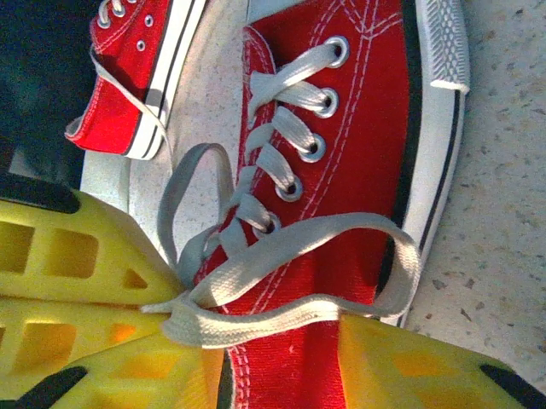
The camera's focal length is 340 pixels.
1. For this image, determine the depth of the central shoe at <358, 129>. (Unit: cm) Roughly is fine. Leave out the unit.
10
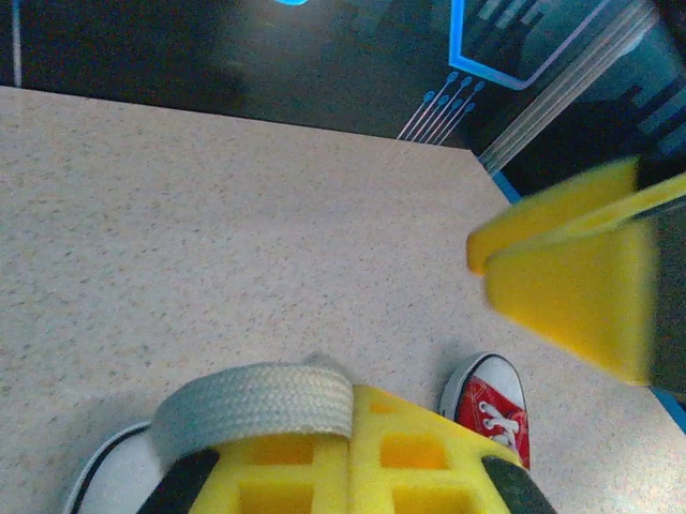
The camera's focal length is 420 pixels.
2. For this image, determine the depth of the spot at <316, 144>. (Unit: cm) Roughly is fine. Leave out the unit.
56
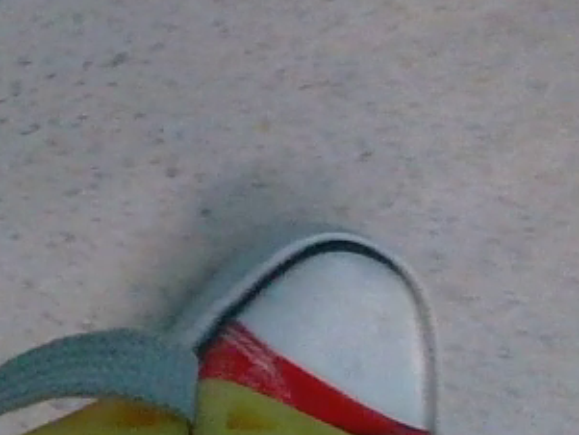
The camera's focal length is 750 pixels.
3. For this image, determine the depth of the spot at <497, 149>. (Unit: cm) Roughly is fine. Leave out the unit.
33
